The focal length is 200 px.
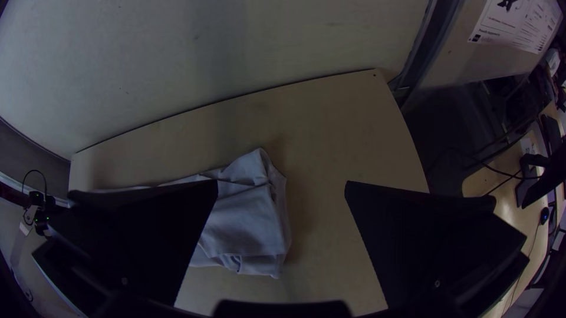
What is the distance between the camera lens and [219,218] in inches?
13.45

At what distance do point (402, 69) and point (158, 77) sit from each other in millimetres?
640

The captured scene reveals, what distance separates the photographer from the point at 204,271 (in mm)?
323

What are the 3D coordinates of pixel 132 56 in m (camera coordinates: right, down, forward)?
(-0.304, -0.160, 0.307)

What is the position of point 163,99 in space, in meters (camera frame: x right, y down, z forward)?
(-0.301, -0.088, 0.448)

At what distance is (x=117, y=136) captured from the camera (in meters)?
0.497

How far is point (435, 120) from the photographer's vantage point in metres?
0.594

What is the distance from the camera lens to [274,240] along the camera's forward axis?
306 mm

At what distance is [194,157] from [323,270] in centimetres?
35.9

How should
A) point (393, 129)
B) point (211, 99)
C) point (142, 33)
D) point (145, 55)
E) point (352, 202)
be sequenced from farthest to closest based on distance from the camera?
point (211, 99) → point (393, 129) → point (145, 55) → point (142, 33) → point (352, 202)

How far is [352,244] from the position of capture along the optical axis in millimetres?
317

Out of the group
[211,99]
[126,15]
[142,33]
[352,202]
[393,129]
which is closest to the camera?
[352,202]

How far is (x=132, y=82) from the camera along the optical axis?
368 millimetres

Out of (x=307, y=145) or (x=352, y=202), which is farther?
(x=307, y=145)

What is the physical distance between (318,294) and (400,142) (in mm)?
347

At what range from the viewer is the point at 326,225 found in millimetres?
339

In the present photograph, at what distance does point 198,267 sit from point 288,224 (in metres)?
0.216

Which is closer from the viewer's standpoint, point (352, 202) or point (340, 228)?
point (352, 202)

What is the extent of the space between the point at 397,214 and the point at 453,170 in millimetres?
687

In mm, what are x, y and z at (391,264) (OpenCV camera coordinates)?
(44, 53, 60)

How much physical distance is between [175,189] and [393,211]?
85mm

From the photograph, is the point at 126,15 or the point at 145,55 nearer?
the point at 126,15

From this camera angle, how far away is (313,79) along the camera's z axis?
0.465 meters
